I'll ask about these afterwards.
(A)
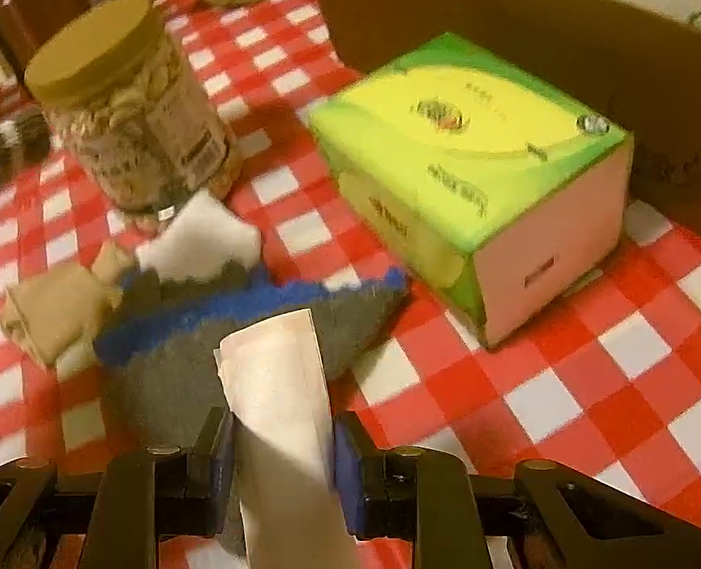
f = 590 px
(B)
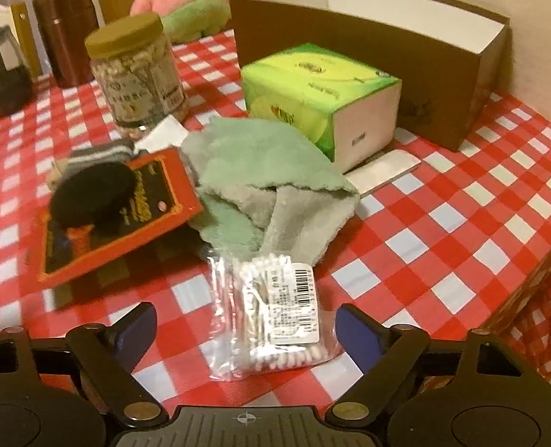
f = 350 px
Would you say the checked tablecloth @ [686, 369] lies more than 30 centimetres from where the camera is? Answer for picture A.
No

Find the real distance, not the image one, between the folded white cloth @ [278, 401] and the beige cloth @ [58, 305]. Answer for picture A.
27.2 centimetres

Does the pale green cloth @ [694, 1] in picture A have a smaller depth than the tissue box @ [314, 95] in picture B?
No

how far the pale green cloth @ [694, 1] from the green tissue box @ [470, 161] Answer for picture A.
25.8 centimetres

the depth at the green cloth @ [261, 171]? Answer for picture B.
27.8 centimetres

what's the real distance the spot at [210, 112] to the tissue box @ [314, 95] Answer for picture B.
18.8 centimetres

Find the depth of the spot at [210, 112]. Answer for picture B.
42.8 centimetres

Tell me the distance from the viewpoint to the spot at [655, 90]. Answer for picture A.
24.6 centimetres

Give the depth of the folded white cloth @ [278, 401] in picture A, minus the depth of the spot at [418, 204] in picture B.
-16.6 centimetres

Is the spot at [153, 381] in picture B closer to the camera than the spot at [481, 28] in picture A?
Yes

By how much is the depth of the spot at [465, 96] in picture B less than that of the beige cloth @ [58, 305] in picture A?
5.1 centimetres

